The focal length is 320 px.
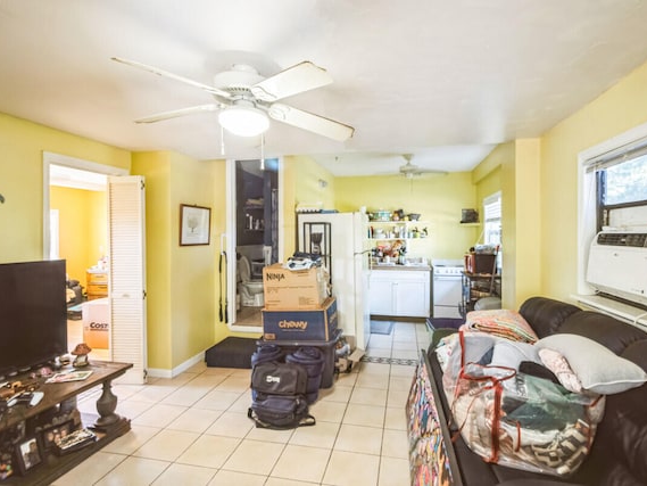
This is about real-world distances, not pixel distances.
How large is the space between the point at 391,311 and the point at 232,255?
9.18 ft

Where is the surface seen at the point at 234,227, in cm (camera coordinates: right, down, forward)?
(-112, -20, 407)

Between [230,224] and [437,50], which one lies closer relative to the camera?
[437,50]

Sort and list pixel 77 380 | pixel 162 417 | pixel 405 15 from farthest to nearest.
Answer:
pixel 162 417, pixel 77 380, pixel 405 15

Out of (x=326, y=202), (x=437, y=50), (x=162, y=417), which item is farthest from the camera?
(x=326, y=202)

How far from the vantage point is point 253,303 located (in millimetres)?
4727

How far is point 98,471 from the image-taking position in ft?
6.83

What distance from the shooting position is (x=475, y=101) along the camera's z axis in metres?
2.09

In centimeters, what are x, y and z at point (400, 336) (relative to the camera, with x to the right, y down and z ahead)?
(115, 138, 465)

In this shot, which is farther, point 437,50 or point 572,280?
point 572,280

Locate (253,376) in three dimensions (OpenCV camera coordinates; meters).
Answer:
(-0.59, 1.13, 2.71)

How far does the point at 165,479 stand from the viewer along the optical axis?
6.52 ft

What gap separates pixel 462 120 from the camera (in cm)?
244

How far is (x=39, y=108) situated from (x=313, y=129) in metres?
1.94

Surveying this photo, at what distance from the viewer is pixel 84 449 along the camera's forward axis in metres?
2.22

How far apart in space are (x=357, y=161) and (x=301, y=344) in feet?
9.47

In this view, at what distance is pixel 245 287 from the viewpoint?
15.4 ft

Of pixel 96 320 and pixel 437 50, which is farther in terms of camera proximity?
pixel 96 320

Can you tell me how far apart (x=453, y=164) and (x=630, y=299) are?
3.66 m

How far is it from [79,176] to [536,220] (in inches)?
241

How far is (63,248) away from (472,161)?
306 inches

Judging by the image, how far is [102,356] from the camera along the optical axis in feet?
12.7

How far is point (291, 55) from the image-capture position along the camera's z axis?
5.11ft
